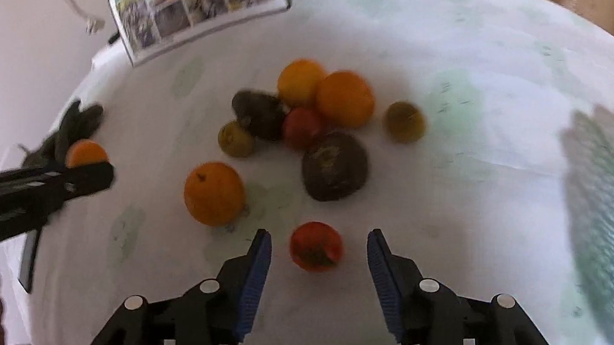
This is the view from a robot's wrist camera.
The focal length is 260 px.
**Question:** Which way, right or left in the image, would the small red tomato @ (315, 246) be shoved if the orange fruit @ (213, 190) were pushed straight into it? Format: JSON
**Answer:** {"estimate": "right"}

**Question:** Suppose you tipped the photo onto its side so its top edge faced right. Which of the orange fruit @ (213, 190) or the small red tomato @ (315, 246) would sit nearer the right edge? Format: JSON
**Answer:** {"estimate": "the orange fruit"}

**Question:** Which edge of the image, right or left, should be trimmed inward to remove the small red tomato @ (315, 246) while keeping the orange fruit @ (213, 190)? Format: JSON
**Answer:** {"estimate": "right"}

